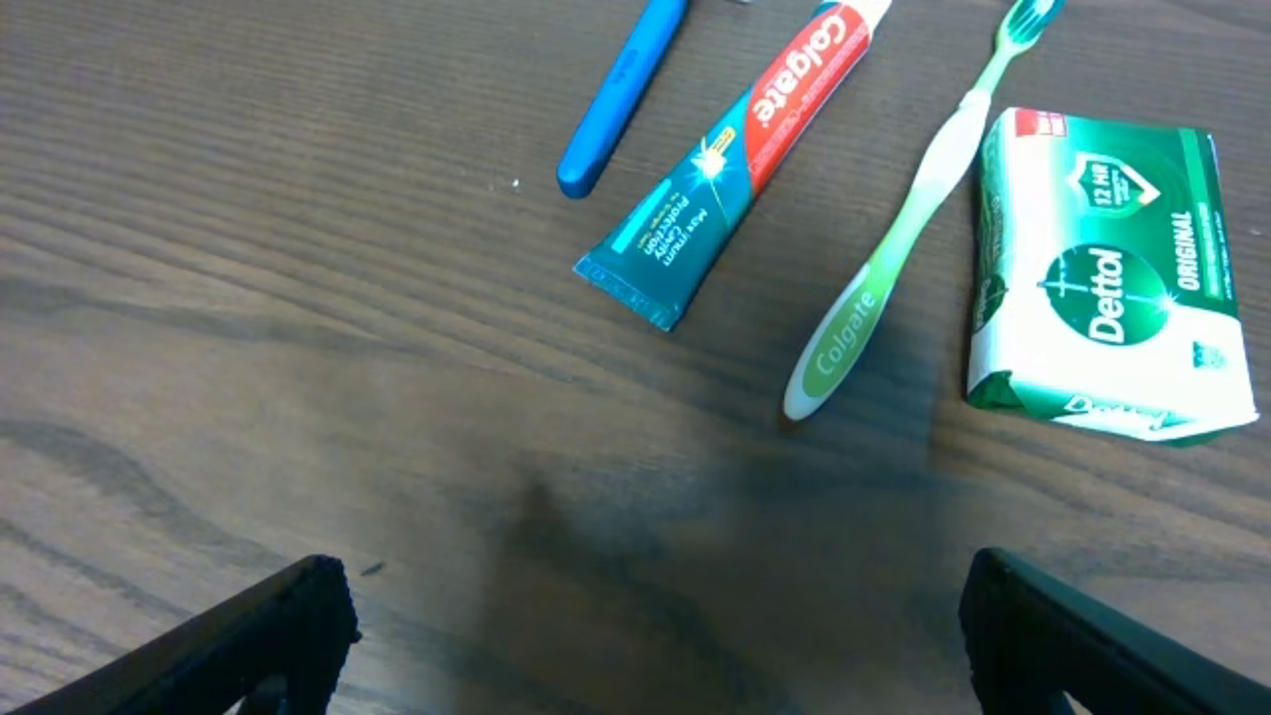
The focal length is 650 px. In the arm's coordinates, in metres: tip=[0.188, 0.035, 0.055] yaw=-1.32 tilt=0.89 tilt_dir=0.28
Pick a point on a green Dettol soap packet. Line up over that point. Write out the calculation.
Green Dettol soap packet: pixel (1105, 320)
Where the gripper would land: (643, 614)
Offset right in the image ~ 0.110 m
Offset up in the image ~ 0.063 m
Image right, in the arm's axes = (cos(yaw), sin(yaw)) = (cos(-1.32), sin(-1.32)) = (0.248, -0.969)
Image up, in the arm's axes = (-sin(yaw), cos(yaw)) = (0.969, 0.248)
Move = offset right * image right + offset up * image up = 0.110 * (0.248, -0.969) + 0.063 * (0.969, 0.248) = (0.088, -0.091) m
Goal = tip + move = (0.188, 0.035) + (0.088, -0.091) = (0.276, -0.056) m
Length of the move = sqrt(0.088**2 + (-0.091)**2) = 0.127 m
Lined up to begin with (within 0.02 m)? 0.127 >= 0.02, so no
